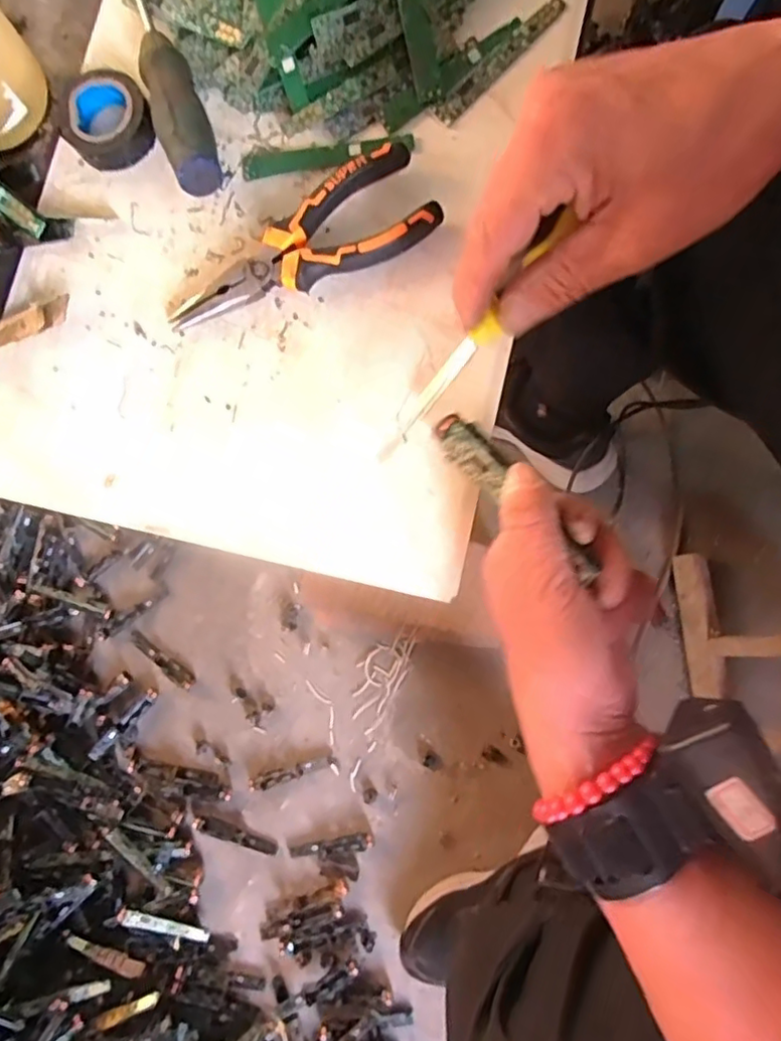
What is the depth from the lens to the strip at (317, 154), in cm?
35.8
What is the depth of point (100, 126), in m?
0.354
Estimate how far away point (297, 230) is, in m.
0.325
